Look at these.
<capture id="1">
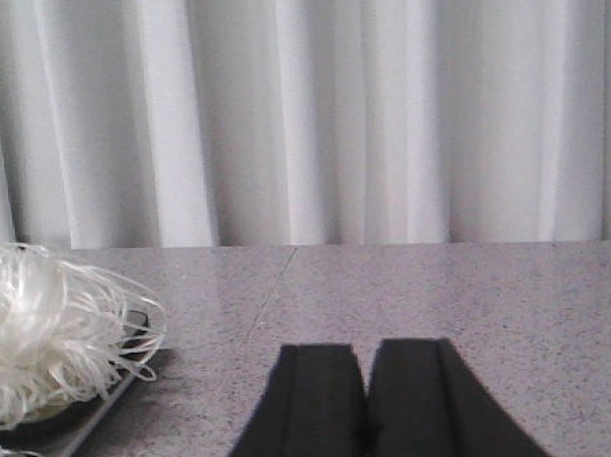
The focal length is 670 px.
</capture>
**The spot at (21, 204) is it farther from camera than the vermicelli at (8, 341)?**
Yep.

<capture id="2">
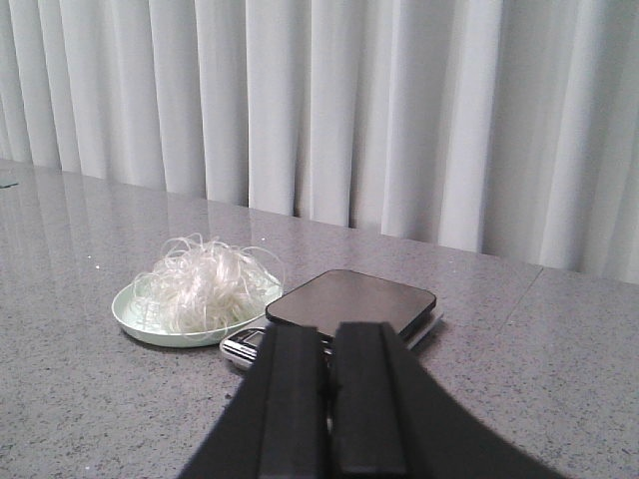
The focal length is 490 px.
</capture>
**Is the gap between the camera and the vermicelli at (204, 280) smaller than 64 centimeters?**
Yep.

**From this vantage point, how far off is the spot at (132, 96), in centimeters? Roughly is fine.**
112 centimeters.

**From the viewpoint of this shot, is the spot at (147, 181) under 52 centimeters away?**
Nope.

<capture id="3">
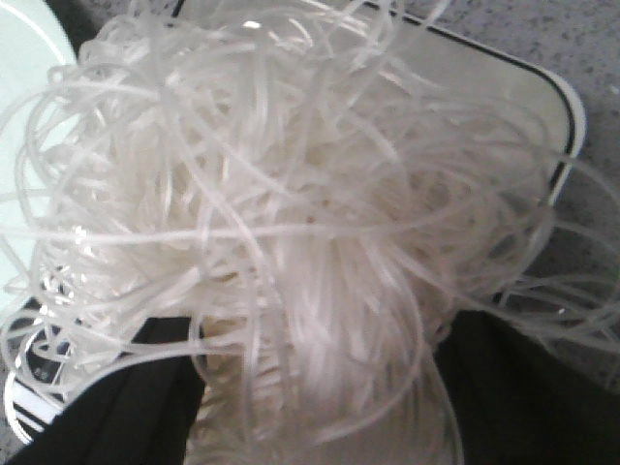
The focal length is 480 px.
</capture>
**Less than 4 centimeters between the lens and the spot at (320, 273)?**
Nope.

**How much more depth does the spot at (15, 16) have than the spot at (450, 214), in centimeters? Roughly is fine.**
10 centimeters.

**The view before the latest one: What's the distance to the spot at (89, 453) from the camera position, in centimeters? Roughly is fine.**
35 centimeters.

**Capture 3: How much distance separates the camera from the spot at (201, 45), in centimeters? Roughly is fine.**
11 centimeters.

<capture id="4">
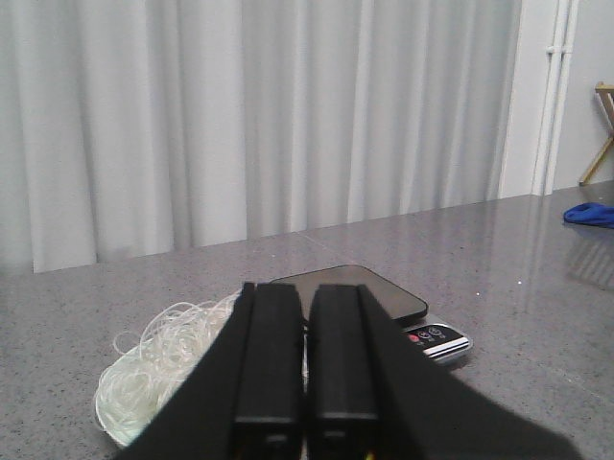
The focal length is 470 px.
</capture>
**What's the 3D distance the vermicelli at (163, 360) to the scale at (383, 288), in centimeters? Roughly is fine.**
26 centimeters.

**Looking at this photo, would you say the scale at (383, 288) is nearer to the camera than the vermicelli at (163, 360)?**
Nope.

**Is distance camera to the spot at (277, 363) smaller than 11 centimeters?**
Yep.

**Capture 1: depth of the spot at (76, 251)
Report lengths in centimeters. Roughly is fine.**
77 centimeters.

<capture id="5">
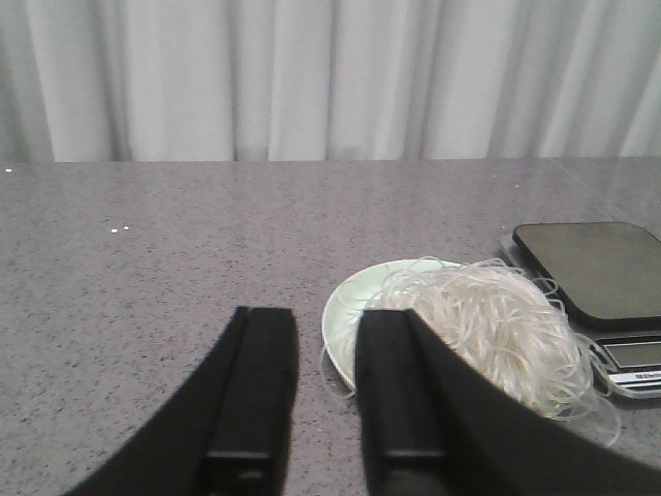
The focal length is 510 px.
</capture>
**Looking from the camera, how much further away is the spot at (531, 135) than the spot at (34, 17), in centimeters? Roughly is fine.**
18 centimeters.

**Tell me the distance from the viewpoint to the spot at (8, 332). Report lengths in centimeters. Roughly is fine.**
39 centimeters.

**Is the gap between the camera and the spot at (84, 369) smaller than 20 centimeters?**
Nope.

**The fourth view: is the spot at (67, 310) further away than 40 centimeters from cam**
Yep.

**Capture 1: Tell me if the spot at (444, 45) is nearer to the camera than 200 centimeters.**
Yep.

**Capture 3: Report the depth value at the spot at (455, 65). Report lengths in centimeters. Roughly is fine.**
16 centimeters.

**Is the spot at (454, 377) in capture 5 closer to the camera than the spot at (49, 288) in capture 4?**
Yep.

